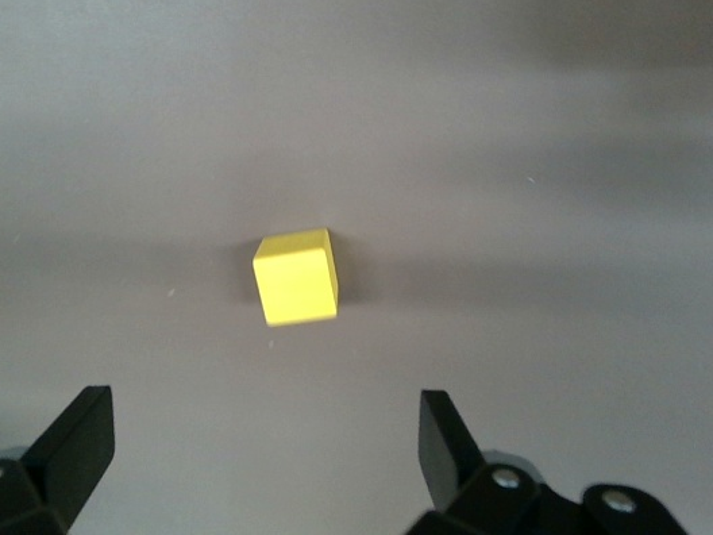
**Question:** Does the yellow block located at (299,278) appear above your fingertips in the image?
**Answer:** yes

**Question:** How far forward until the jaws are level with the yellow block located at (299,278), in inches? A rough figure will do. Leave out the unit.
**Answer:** 8

